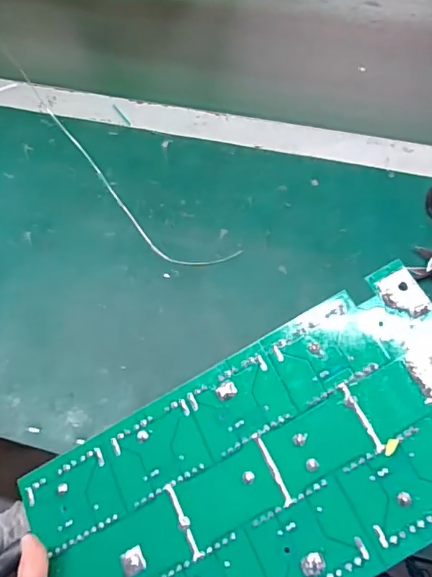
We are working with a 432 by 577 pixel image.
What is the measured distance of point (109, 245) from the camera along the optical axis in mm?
564

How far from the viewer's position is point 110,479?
1.082 ft

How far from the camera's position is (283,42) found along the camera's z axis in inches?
25.73

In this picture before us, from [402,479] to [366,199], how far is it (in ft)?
1.168

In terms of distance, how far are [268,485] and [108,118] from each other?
0.504 m

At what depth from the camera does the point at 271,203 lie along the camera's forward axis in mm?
581

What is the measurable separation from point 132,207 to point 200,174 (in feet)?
0.304

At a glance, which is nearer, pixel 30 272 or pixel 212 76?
pixel 30 272

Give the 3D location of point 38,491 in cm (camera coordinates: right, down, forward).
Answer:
(-11.4, 12.7, 33.7)

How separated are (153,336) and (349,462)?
0.280m

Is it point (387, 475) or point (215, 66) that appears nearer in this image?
point (387, 475)

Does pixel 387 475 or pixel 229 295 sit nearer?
pixel 387 475

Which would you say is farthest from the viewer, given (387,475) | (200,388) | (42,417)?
(42,417)

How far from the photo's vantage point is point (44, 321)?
1.764 feet

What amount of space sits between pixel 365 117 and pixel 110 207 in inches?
15.10

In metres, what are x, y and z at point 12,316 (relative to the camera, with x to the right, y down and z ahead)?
(-0.218, 0.028, 0.540)

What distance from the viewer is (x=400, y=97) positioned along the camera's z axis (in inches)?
25.93

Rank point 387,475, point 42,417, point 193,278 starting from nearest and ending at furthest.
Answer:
point 387,475, point 42,417, point 193,278

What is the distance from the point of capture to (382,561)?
0.284 meters

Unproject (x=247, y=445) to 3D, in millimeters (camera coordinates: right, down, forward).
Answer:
(19, 94, 315)

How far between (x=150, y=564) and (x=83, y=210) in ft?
1.285

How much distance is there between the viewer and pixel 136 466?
328mm

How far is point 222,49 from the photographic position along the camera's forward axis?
66.3cm
